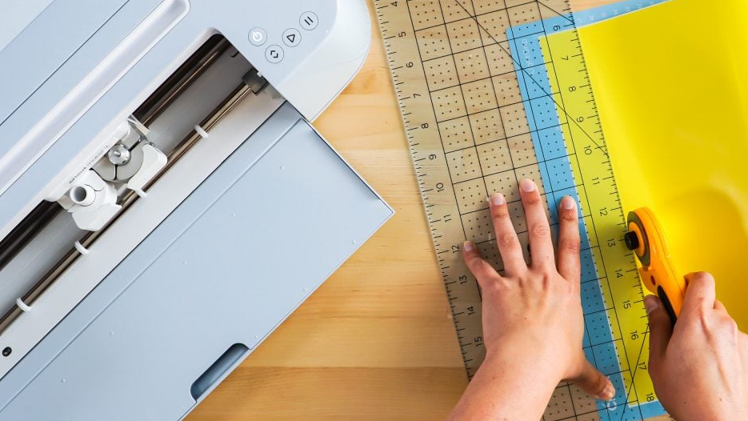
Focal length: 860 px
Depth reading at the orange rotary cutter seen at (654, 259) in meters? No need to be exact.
about 0.69m
